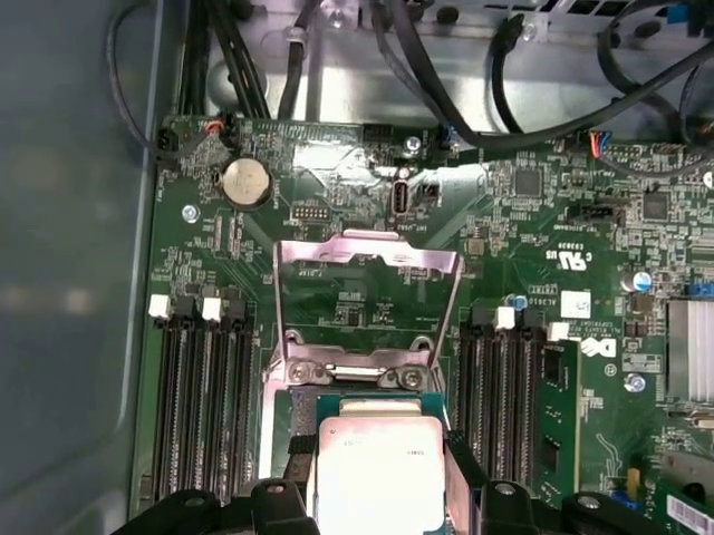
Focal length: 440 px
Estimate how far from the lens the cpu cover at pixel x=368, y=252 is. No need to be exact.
19 cm
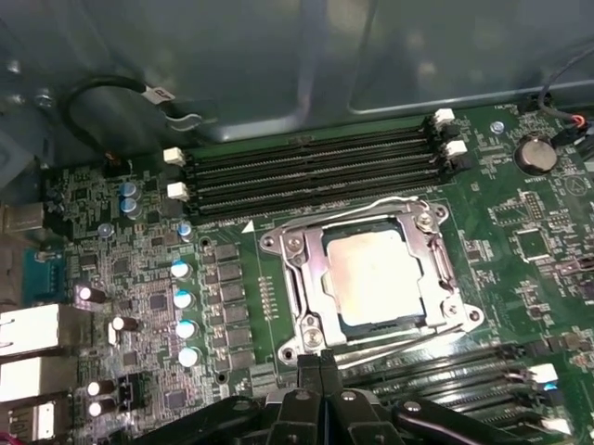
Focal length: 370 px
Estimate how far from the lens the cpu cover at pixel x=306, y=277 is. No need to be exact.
18 cm
